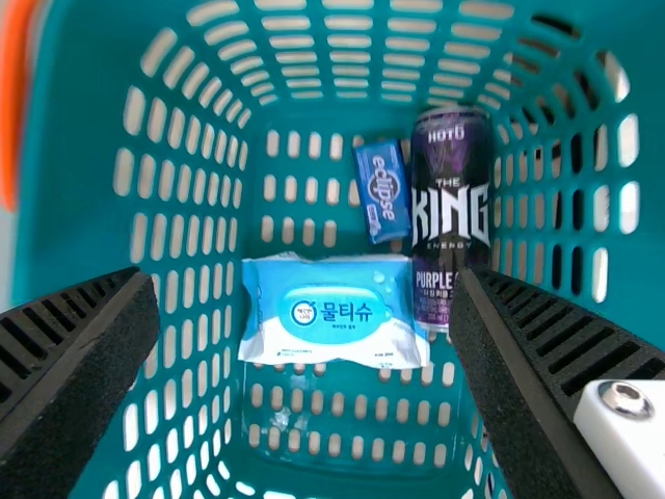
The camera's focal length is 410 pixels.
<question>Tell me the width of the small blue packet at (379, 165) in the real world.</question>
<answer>3.7 centimetres</answer>
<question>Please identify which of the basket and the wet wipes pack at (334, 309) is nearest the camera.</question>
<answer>the basket</answer>
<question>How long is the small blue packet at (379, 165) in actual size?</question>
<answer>7.5 centimetres</answer>
